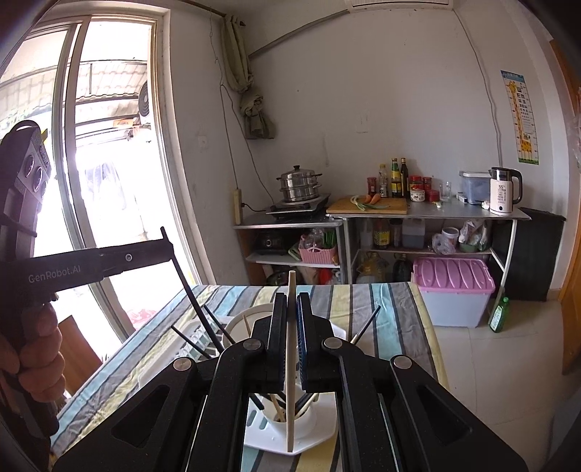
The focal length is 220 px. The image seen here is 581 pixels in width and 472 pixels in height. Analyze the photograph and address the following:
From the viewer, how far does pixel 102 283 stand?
0.792m

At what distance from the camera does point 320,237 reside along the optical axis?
131.0 cm

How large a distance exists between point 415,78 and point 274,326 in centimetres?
167.8

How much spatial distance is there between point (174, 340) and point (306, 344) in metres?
0.510

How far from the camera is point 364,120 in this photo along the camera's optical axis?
1289mm

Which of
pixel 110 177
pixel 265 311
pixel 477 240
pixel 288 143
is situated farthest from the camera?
pixel 110 177

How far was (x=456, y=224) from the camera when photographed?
121.6 cm

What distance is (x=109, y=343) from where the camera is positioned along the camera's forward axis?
32.86 inches

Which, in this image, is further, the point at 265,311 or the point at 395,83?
the point at 395,83

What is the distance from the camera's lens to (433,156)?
45.47 inches

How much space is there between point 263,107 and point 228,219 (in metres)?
0.944

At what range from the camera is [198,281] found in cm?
137.7

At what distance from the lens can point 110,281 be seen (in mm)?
827

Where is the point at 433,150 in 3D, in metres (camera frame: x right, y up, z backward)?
(0.944, 0.605, -1.141)

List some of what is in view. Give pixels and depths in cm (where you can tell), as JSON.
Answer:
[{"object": "green bottle", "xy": [498, 312]}, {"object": "pale wooden chopstick", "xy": [291, 363]}, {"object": "pink-lidded storage box", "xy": [454, 280], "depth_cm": 101.2}, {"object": "cup", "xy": [307, 420], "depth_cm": 21.6}, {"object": "sliding window", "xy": [109, 145]}]

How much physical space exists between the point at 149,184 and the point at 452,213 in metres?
3.216

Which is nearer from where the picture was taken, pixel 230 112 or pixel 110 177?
pixel 230 112

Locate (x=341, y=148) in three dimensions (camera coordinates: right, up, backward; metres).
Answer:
(0.372, 0.667, -1.440)
